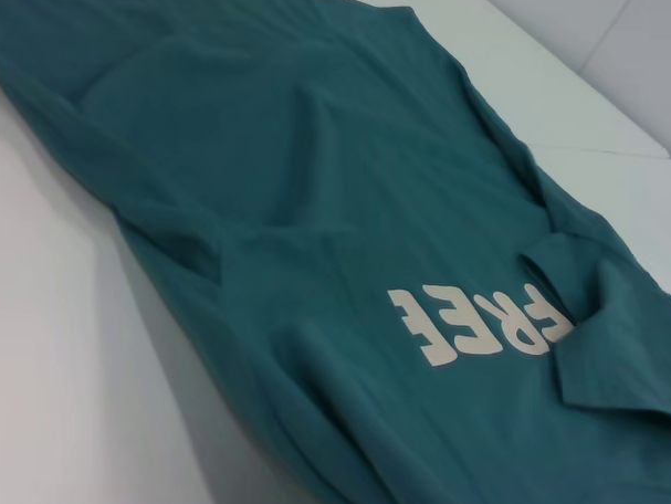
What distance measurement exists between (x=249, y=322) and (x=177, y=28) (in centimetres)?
31.2

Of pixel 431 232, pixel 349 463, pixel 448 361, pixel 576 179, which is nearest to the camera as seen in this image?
pixel 349 463

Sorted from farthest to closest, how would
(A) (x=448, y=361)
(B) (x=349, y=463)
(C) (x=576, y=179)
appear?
(C) (x=576, y=179), (A) (x=448, y=361), (B) (x=349, y=463)

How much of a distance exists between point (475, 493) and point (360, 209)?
0.200m

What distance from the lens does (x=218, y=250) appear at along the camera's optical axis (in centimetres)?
31.7

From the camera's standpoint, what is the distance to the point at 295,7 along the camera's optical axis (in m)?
0.673

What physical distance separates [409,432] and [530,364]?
115 mm

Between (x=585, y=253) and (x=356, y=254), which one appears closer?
(x=356, y=254)

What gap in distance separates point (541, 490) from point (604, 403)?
85 millimetres

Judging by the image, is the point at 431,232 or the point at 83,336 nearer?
the point at 83,336

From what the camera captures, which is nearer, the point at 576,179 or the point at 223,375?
the point at 223,375

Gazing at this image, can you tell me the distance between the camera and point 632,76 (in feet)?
3.081

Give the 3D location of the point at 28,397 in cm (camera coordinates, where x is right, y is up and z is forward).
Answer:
(-11.0, -5.2, 24.2)

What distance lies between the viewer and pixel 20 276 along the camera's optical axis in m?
0.281

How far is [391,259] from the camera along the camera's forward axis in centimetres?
40.5

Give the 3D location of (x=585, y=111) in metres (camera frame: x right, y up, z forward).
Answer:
(0.308, 0.174, 0.846)

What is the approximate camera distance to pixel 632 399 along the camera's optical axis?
14.78 inches

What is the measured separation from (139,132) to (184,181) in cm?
4.6

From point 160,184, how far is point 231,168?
6.1 cm

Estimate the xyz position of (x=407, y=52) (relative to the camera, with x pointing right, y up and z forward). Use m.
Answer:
(0.075, 0.210, 0.715)

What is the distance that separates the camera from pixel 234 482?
0.825ft

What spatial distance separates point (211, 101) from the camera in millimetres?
458

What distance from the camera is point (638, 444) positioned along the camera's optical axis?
36.8 cm
